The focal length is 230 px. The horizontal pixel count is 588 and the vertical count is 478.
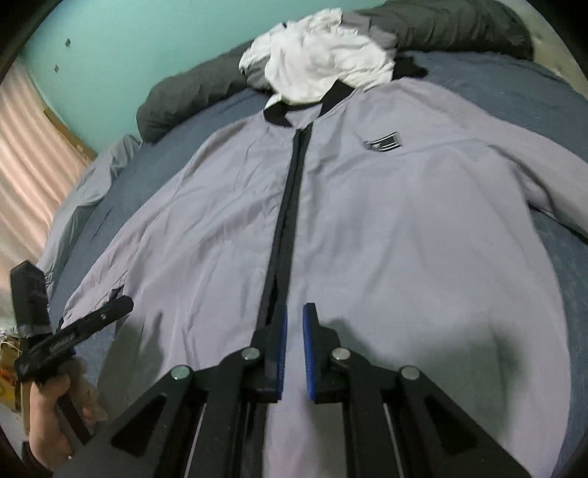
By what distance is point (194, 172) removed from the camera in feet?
1.19

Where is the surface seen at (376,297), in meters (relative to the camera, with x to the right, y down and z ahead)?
(0.058, 0.031, 0.150)

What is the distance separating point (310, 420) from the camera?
118mm

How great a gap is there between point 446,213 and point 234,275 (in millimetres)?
202

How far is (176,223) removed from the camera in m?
0.29

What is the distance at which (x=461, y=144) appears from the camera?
0.17 meters

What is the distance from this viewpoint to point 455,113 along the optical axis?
0.19 m

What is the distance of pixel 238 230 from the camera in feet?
0.81

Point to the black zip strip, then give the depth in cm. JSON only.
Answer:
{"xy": [290, 205], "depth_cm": 23.8}

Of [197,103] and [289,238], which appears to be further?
[197,103]

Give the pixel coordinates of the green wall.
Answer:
(139, 48)

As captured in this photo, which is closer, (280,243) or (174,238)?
(280,243)

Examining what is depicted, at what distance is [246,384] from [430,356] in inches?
4.36

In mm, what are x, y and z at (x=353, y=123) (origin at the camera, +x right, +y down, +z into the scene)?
(88, -191, 285)

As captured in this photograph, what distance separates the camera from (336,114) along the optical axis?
0.31 meters

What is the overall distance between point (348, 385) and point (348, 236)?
0.460 feet

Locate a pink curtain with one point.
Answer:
[26,165]

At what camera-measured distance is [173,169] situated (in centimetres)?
49.9

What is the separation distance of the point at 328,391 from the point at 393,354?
0.08 m

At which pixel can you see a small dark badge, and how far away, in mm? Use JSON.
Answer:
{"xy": [382, 141], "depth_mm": 239}

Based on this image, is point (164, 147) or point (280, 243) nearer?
point (280, 243)
